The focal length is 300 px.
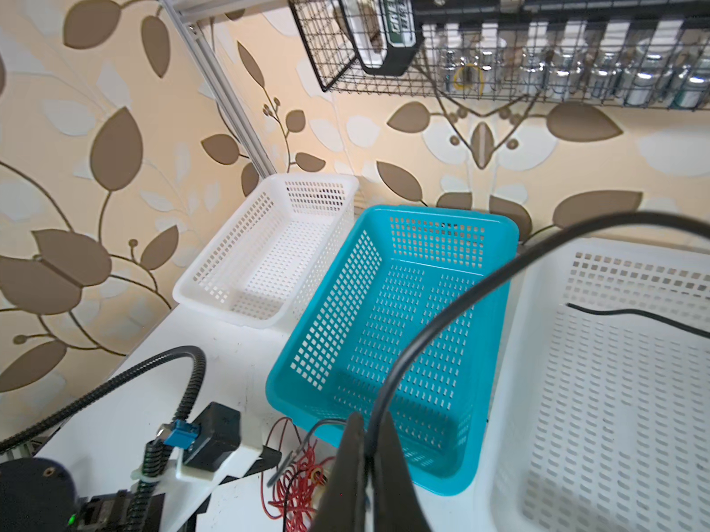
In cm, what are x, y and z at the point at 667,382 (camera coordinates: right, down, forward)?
(37.2, 13.1, 34.3)

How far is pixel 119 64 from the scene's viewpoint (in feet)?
1.867

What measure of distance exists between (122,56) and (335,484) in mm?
780

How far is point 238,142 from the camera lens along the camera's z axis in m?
0.792

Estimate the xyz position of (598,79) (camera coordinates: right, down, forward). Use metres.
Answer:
(0.173, -0.124, 0.201)

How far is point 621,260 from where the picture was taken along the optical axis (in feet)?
1.185

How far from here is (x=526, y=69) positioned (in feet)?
0.740

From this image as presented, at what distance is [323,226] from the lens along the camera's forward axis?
71.2 cm

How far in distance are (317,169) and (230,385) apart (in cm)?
48.3

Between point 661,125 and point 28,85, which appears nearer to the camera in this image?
point 661,125

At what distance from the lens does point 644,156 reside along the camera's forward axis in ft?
1.150

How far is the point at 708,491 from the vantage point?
28.7cm

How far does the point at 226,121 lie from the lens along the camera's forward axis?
75.2cm

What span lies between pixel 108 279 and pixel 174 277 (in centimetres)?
12.8

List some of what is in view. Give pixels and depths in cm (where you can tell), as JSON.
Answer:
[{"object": "black cable", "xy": [455, 311]}, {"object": "teal basket", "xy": [438, 213], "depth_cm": 48.5}]

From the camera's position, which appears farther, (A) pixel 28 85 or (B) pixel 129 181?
(B) pixel 129 181

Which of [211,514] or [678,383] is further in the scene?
[211,514]

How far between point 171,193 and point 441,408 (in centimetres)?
69.8
